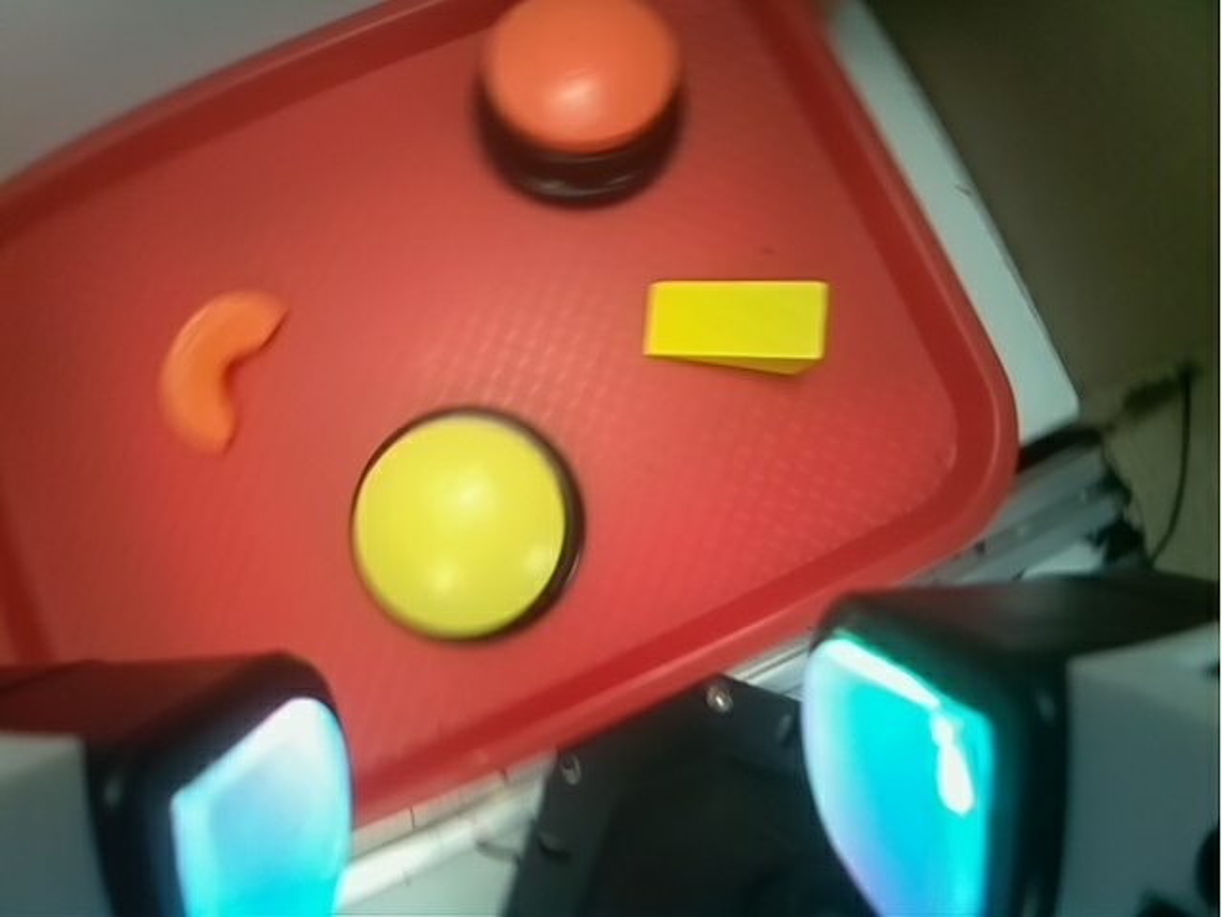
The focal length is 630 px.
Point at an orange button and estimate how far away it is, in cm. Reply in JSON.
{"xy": [579, 85], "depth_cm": 22.8}
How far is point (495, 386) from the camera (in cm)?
25.3
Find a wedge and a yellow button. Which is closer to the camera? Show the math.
Wedge: pixel (741, 323), depth: about 24.1 cm
Yellow button: pixel (464, 526), depth: about 21.1 cm
Depths: 21.1 < 24.1
Closer to the camera: yellow button
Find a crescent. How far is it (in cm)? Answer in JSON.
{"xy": [214, 363], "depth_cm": 24.2}
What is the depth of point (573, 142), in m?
0.232
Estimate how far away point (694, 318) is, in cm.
24.7
